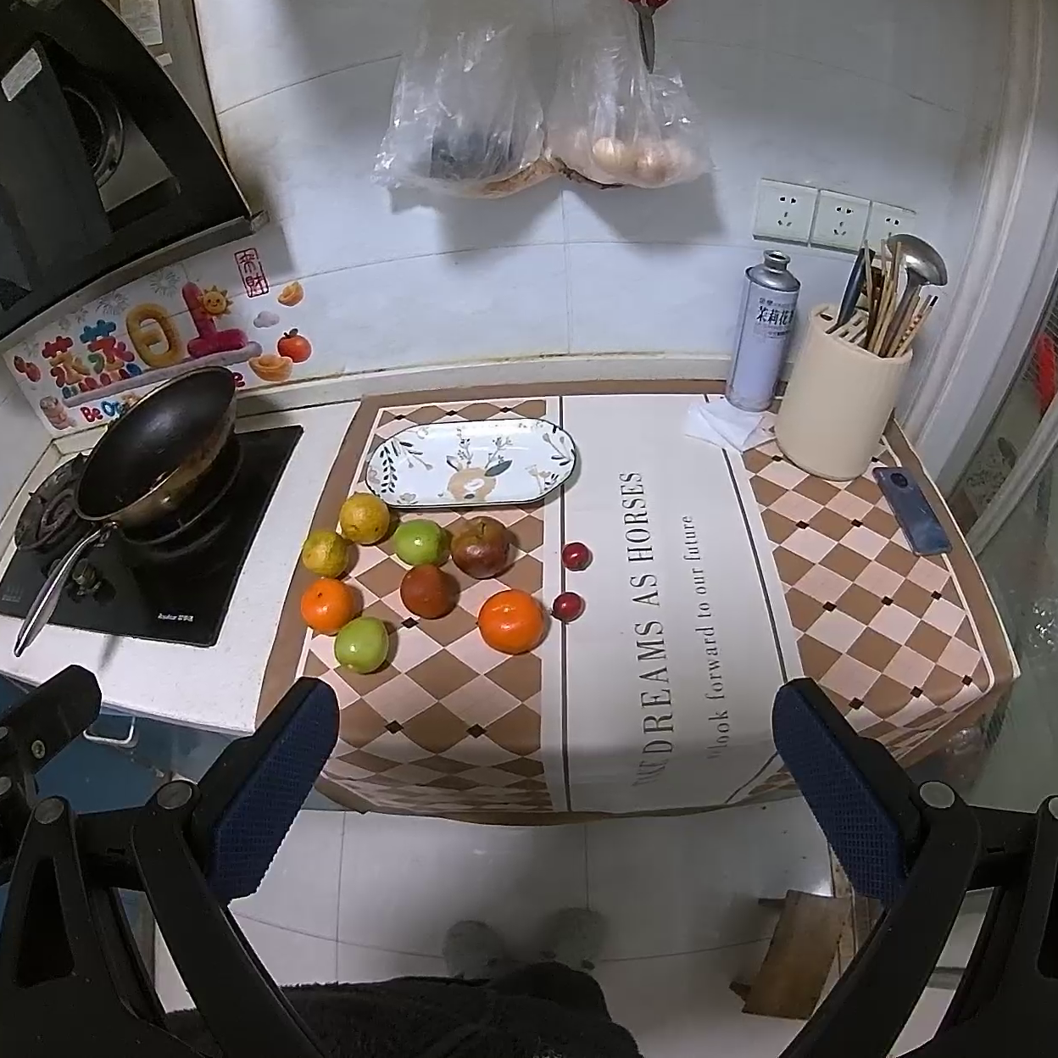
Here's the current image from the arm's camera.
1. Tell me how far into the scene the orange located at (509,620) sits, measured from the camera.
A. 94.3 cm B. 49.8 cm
B.
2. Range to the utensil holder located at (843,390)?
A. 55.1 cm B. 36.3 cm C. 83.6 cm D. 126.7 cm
A.
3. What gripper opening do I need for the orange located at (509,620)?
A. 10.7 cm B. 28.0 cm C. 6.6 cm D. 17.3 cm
C.
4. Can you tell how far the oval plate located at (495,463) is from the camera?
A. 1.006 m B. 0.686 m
B.
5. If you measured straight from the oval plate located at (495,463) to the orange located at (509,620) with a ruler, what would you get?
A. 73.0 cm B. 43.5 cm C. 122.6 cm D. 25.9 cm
D.
